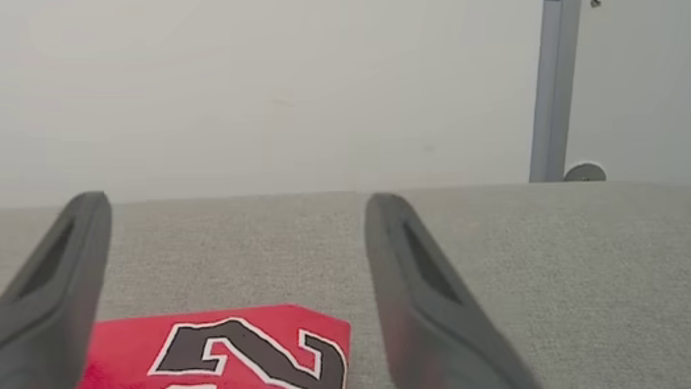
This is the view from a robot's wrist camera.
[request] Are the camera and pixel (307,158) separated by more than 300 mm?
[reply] yes
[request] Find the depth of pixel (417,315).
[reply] 84 mm
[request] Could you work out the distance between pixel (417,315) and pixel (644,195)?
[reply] 453 mm
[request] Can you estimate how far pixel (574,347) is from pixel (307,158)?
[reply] 381 mm
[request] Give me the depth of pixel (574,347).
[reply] 354 mm
